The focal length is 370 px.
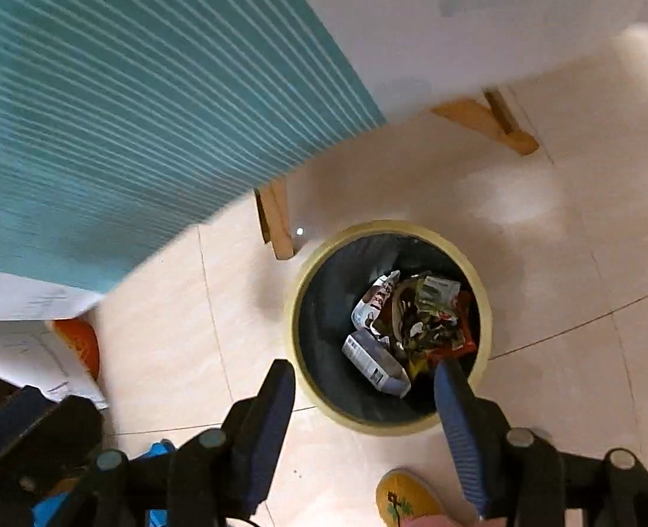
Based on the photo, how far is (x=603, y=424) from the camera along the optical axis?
41.3 centimetres

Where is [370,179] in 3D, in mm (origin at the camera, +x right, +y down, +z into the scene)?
(85, -158, 663)

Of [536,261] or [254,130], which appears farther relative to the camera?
[536,261]

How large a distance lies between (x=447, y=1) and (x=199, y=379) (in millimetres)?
870

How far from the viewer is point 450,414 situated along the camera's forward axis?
0.097m

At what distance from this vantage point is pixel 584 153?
0.485m

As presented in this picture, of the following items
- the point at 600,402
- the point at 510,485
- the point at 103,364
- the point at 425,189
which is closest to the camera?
the point at 510,485

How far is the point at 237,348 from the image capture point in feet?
2.493

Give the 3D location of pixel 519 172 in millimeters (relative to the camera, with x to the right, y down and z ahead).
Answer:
(329, -158, 539)

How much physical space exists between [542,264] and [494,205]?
128 mm

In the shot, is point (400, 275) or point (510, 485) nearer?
point (510, 485)

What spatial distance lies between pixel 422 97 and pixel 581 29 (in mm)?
73

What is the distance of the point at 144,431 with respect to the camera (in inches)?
35.13

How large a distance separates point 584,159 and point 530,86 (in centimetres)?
17.7

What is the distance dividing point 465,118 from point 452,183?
0.192 meters

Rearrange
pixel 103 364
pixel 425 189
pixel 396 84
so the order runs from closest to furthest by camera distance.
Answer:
pixel 396 84 → pixel 425 189 → pixel 103 364

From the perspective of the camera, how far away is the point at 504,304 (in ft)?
1.723

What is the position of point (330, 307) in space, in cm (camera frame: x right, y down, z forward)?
(0.8, 5.9, 48.9)

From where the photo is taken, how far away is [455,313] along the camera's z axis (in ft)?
1.504

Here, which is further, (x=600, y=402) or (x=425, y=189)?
(x=425, y=189)

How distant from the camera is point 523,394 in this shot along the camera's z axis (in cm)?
48.8

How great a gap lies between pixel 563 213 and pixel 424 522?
554 mm

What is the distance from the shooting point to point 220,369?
0.774 m
